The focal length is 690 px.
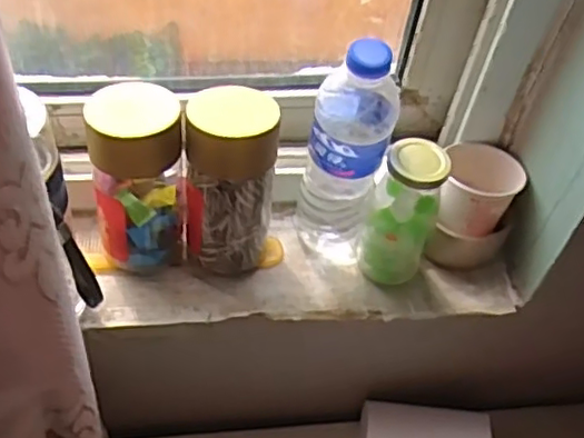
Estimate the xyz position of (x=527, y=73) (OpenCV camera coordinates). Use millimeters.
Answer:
(197, -121, 592)

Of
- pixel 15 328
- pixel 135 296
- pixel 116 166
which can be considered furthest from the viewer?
pixel 135 296

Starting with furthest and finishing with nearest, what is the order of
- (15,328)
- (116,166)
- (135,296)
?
(135,296)
(116,166)
(15,328)

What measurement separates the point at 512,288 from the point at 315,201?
0.20 metres

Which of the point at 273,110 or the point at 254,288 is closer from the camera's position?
the point at 273,110

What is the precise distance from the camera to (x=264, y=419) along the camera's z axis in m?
0.70

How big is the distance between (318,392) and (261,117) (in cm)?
29.7

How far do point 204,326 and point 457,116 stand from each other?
299 mm

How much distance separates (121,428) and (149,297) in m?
0.14

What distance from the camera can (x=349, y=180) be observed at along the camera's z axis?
0.56m

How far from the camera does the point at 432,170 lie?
53.5 cm

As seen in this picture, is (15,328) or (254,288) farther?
(254,288)

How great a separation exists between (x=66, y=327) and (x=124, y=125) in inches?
6.71

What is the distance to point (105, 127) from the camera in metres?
0.51

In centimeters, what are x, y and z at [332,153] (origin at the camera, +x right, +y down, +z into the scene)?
(3.0, -4.9, 52.7)

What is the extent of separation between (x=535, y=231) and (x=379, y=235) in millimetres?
137

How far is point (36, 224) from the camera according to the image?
340mm

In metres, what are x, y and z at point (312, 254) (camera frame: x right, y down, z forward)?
(0.018, 0.032, 0.638)

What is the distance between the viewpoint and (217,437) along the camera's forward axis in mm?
700

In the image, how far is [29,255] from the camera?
346 millimetres

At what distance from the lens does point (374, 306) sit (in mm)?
605

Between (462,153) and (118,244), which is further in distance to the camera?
(462,153)

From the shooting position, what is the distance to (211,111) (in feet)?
1.74
